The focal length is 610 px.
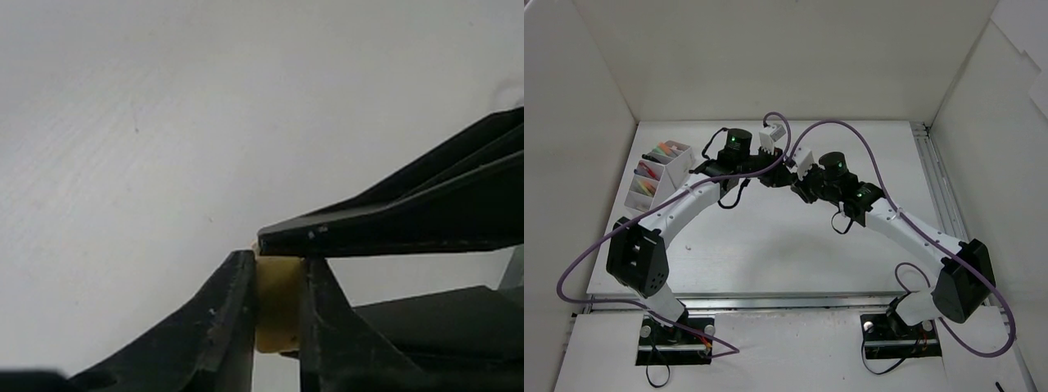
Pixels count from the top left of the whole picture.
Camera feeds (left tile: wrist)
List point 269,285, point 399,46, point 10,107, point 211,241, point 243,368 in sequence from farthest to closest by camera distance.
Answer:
point 399,46, point 211,241, point 10,107, point 269,285, point 243,368

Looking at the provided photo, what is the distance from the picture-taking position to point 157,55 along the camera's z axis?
0.37 metres

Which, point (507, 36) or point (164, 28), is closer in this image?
point (164, 28)

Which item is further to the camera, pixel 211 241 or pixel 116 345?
pixel 211 241

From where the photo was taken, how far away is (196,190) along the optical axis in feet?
1.21

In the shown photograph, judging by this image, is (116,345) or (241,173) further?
(241,173)

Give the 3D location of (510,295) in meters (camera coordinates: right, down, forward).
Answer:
(0.064, 0.026, 0.151)

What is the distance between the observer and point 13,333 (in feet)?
1.02

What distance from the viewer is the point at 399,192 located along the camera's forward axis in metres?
0.15

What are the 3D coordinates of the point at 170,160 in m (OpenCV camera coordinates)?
(-0.054, -0.022, 0.366)

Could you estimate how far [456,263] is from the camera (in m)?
0.46

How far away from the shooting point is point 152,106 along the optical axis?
36.7cm

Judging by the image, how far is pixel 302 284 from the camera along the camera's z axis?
0.418 feet

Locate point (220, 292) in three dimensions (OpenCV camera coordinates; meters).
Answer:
(-0.008, 0.018, 0.115)

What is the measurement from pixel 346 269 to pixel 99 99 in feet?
0.63

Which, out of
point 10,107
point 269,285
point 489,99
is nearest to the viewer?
point 269,285

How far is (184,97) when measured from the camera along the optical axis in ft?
1.24

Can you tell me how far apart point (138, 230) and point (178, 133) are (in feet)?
0.21

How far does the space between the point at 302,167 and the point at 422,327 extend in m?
0.27

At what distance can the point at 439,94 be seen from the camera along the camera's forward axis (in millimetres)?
481

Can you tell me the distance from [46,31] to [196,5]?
0.318ft

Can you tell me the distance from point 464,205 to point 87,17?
0.30 metres

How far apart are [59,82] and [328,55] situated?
0.621ft
